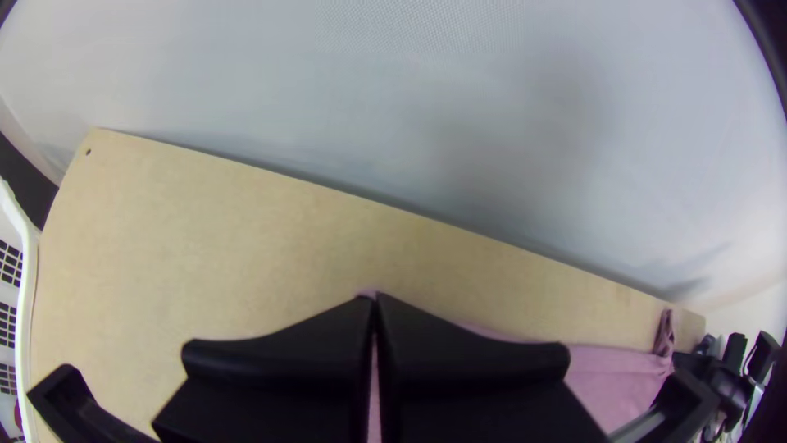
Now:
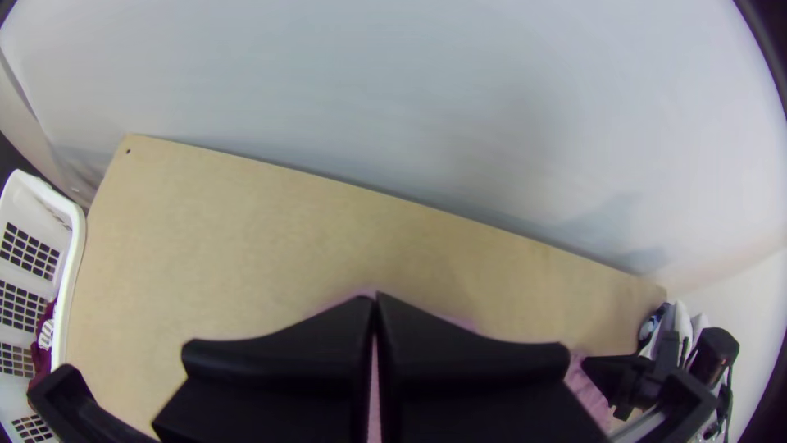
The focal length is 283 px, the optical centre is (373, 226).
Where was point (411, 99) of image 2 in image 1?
[545, 81]
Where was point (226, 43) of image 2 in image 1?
out of view
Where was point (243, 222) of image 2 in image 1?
[237, 275]
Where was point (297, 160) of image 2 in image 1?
[326, 169]
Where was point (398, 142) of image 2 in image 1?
[499, 151]
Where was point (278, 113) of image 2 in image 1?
[298, 88]
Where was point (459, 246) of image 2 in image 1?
[553, 302]
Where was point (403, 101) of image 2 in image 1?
[532, 82]
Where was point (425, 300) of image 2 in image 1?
hidden
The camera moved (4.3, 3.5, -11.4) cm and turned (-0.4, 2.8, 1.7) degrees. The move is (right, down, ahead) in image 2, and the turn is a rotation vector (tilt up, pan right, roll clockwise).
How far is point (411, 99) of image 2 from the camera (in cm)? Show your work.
In image 1: (545, 81)
Lens distortion: too large to triangulate
Estimated depth ≈ 22.0 cm
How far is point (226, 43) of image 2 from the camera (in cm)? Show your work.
In image 1: out of view, so can't triangulate
Estimated depth ≈ 16.9 cm
